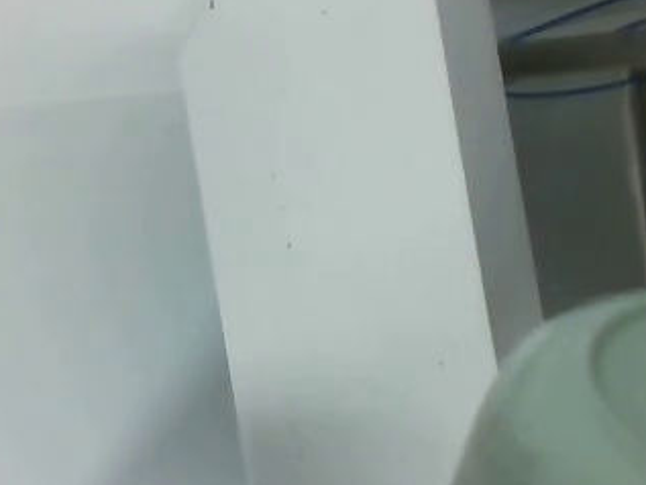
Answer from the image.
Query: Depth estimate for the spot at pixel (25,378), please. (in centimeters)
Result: 110.6 cm
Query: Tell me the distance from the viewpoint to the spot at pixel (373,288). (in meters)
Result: 0.806 m
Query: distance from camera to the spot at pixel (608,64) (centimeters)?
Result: 70.7 cm
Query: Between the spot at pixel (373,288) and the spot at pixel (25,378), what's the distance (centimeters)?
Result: 43.8 cm
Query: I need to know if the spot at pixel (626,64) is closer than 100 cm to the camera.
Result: Yes
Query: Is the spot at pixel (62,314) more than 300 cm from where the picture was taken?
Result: No
